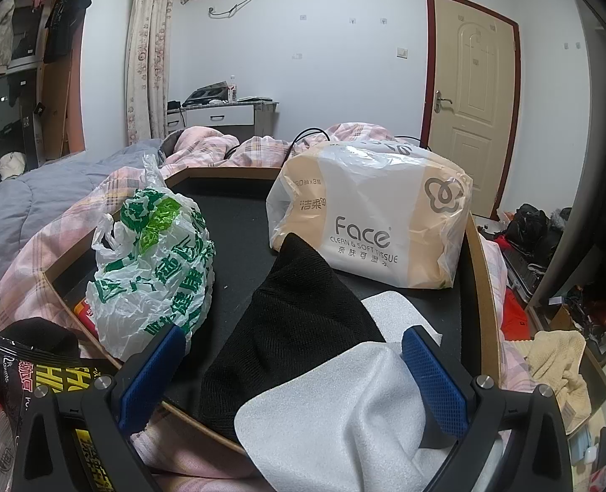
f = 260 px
Prompt: What's the depth of the surface at (462,87) in this frame? Report lengths in centimeters. Roughly is fine. Use a full sentence.
Response: Seen from the camera, the surface at (462,87) lies at a depth of 155 centimetres.

Prompt: Need depth of the surface at (209,244) from the camera. Report lengths in centimeters. Roughly is fine. Use a full sentence.
Response: The z-distance from the camera to the surface at (209,244) is 15 centimetres.

Prompt: Determine the distance from the surface at (368,43) to the surface at (462,87). Report lengths in centimeters. Roughly is fine. Use a full sentence.
Response: The segment joining the surface at (368,43) and the surface at (462,87) has a length of 85 centimetres.

Prompt: Range to the surface at (368,43)? Report lengths in centimeters. Roughly is fine. Use a full sentence.
Response: Along the camera's viewing axis, the surface at (368,43) is 157 centimetres out.

Prompt: Along the optical axis, what's the offset from the surface at (365,314) to the surface at (71,243)? Report lengths in centimeters. Roughly is fine. Use a full sentence.
Response: Measured from the camera, the surface at (71,243) sits behind the surface at (365,314) by 6 centimetres.

